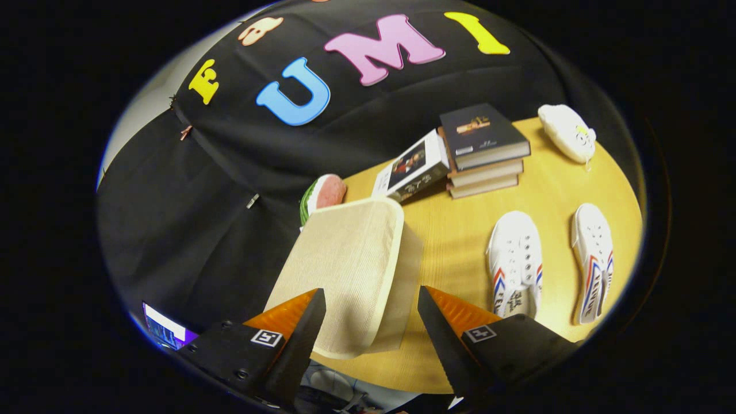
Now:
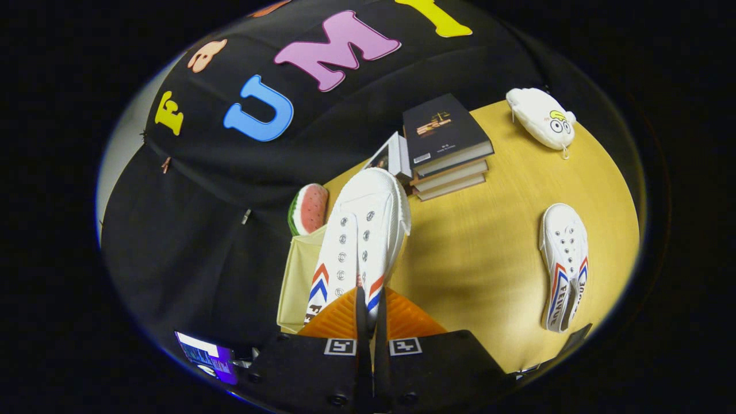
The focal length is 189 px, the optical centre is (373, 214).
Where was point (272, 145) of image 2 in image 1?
[299, 130]
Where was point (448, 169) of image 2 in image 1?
[486, 166]
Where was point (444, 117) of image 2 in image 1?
[483, 120]
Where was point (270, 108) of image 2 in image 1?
[308, 93]
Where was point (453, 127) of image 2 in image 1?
[492, 129]
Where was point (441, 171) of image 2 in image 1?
[479, 167]
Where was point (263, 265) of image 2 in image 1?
[259, 255]
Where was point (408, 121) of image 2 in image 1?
[446, 122]
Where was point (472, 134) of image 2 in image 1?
[512, 135]
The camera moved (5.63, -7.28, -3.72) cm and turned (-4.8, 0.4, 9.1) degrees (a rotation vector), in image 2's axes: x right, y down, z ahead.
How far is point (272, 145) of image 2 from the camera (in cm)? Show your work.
Match in image 1: (299, 130)
Lens distortion: too large to triangulate
Depth by eye: about 74.7 cm
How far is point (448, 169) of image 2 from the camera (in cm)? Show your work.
Match in image 1: (486, 166)
Lens distortion: too large to triangulate
Depth by eye: about 35.0 cm
